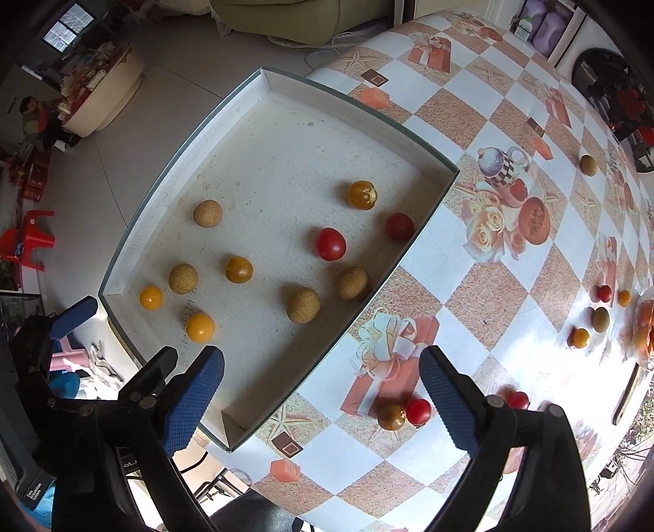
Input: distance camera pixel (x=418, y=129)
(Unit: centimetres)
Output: Somewhere near 19.6cm.
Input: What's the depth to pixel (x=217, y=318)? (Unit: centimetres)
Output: 20.3cm or so.
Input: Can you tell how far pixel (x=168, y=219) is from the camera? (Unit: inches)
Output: It's about 8.6in away.
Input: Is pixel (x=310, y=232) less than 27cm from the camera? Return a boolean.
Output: true
